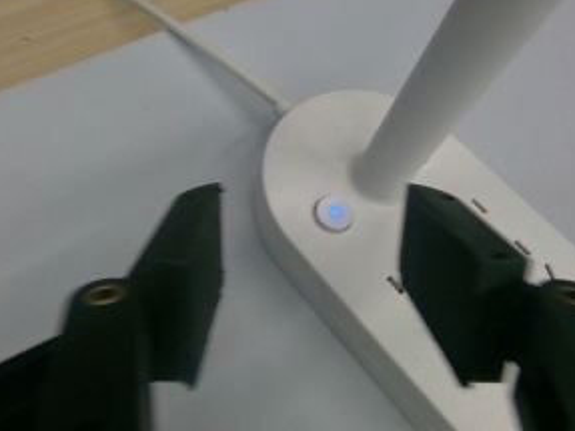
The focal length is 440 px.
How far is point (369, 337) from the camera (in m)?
0.161
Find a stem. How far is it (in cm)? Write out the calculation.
Pixel: (451, 71)
Opposite edges: (435, 30), (494, 81)
Apparent size = √((494 - 435)² + (81 - 30)²) = 78 px
Real size ≈ 2.2 cm
Distance from the camera = focal length × real size / apparent size = 440 × 2.2 / 78 = 12.4 cm
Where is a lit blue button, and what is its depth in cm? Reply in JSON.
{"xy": [335, 213], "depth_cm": 17.6}
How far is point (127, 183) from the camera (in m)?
0.204
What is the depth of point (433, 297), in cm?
8.7
